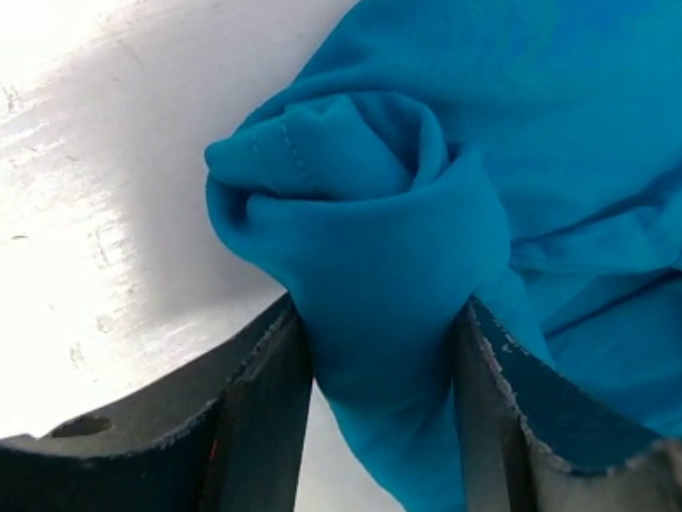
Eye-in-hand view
The surface at <511, 89> sits 14.7cm from the camera.
Depth-wise, the surface at <151, 365> exceeds the surface at <80, 89> by 3.1cm.
The distance separating the surface at <80, 89> and the surface at <585, 136> is roughly 11.2cm.
Measured point to point, the surface at <420, 342> and the surface at <94, 288> are 7.2cm apart.
